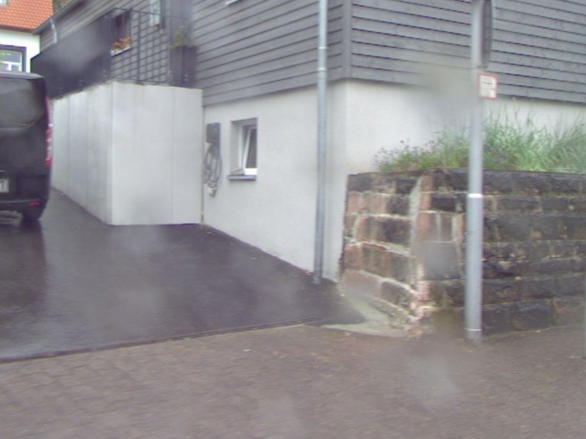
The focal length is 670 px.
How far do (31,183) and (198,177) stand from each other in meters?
2.63

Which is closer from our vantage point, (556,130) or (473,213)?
(473,213)

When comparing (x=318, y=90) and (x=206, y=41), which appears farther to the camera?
(x=206, y=41)

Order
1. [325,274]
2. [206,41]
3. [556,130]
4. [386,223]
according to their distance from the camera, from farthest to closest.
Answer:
[206,41], [556,130], [325,274], [386,223]

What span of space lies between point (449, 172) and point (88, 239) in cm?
574

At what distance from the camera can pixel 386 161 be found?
759cm

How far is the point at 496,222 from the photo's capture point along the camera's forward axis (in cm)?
657

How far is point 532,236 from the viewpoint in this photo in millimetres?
6597

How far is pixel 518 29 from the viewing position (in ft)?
28.7

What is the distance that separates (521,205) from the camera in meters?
6.81

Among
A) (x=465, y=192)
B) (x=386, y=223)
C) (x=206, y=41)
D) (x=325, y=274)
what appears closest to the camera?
(x=465, y=192)

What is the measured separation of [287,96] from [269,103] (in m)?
0.42

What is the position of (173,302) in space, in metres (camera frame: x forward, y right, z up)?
(9.96, -1.80, -1.18)

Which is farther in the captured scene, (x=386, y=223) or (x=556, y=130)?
(x=556, y=130)

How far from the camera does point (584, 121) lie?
816 centimetres

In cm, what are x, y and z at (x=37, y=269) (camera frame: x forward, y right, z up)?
(815, -320, -61)

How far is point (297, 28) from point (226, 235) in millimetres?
2849

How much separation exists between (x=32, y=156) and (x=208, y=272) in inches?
118

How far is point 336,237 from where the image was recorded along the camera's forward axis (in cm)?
742

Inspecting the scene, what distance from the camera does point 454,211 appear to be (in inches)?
249

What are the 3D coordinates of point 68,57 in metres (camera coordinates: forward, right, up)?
(10.50, -3.65, 2.52)

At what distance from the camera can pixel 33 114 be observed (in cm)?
805

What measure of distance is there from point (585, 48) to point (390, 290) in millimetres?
5304
